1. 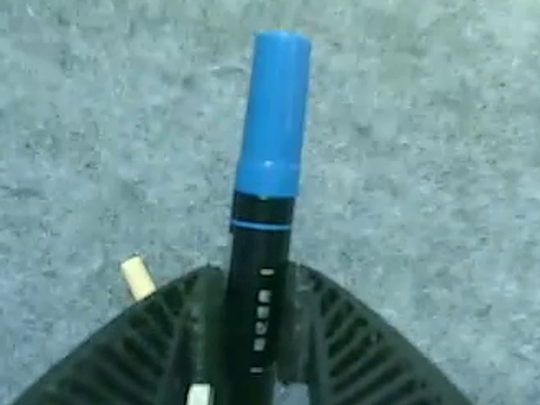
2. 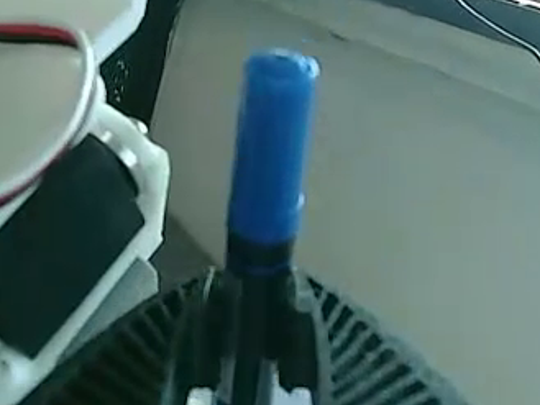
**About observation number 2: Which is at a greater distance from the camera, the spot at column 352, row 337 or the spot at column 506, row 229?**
The spot at column 506, row 229

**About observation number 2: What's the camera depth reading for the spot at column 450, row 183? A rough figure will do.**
About 50 centimetres

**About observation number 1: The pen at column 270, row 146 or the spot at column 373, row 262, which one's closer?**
The pen at column 270, row 146

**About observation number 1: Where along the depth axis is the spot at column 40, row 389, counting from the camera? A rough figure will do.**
About 10 centimetres

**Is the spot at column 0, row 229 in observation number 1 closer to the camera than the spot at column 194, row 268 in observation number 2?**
Yep

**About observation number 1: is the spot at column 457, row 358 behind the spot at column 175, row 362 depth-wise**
Yep

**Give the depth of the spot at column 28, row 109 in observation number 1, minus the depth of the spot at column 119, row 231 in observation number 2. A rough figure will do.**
6 centimetres

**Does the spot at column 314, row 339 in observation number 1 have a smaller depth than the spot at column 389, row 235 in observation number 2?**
Yep

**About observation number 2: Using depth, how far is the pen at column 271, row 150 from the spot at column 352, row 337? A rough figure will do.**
About 3 centimetres

